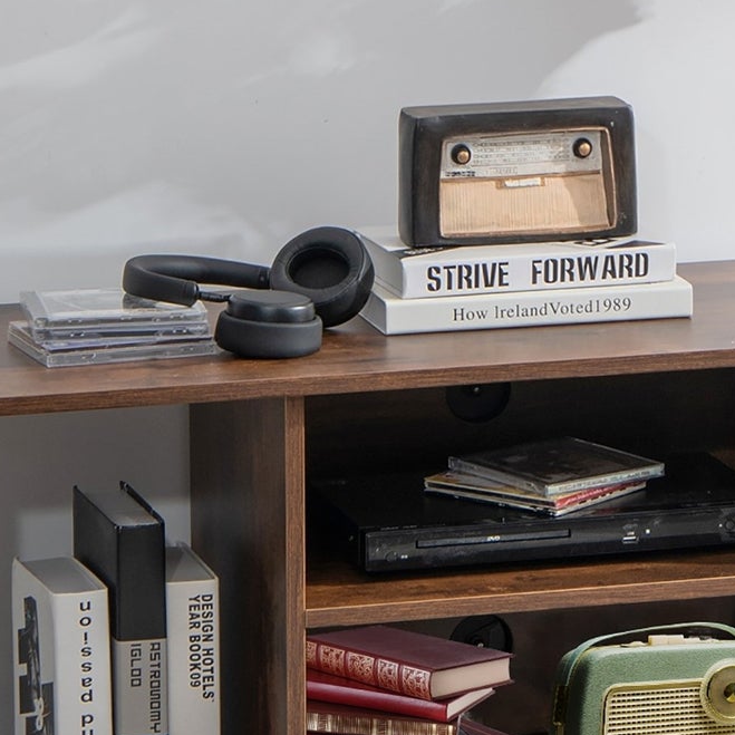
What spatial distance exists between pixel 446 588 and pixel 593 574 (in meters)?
0.19

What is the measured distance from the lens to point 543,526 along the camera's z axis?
4.60m

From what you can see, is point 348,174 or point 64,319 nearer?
point 64,319

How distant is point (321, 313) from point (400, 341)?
0.09 metres

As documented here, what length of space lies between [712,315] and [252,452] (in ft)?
1.74

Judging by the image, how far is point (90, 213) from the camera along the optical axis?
4975mm

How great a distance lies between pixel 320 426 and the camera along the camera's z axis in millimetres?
5075

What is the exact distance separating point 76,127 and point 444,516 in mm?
655

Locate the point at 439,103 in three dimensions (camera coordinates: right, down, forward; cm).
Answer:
(8, -30, 511)

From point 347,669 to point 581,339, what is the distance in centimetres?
47

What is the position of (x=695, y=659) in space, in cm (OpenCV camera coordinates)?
(35, 31, 477)

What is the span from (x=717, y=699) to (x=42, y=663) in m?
0.74

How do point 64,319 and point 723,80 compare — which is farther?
point 723,80

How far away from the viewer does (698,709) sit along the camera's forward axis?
478 centimetres

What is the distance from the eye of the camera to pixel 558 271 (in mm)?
4628

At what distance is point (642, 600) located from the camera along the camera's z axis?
15.0ft

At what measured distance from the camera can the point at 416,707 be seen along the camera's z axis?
4.64 meters

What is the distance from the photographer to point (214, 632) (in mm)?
4557

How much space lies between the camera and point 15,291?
195 inches

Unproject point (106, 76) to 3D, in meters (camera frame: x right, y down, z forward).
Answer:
(-0.29, -0.32, 4.94)
